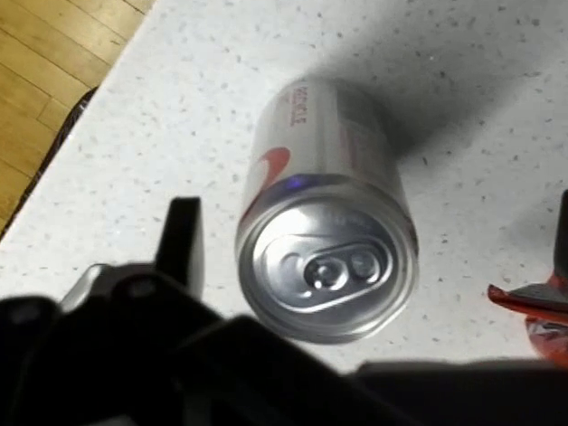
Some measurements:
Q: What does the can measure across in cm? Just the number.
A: 5.0
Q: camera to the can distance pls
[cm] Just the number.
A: 19.4
